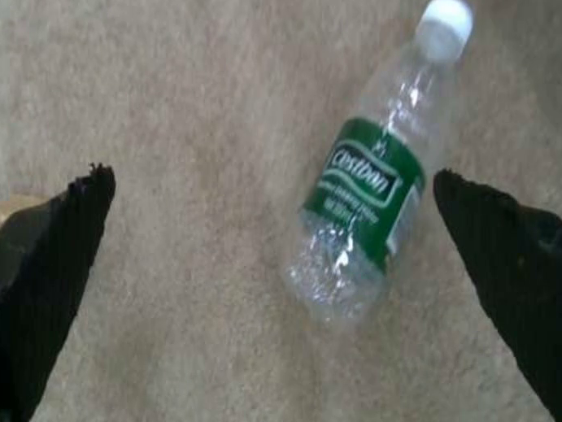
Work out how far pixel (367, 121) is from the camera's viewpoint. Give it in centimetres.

Estimated at 25.1 centimetres.

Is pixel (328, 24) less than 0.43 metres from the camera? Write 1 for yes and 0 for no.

1

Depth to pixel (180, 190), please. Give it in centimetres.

Its depth is about 31.3 centimetres.

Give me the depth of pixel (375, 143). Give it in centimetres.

Depth: 24.2 centimetres.

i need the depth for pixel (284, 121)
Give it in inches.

I'd estimate 12.3 inches.

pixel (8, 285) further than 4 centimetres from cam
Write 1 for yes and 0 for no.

1

